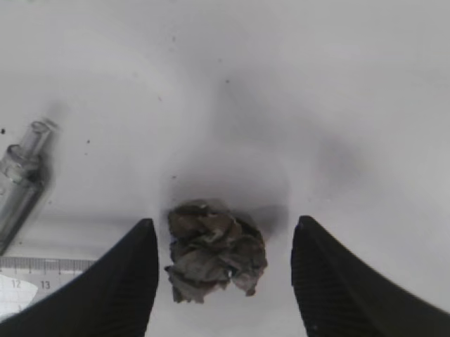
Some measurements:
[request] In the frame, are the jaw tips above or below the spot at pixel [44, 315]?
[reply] above
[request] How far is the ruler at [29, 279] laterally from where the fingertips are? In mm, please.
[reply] left: 70
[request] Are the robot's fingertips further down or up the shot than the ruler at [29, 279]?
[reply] up
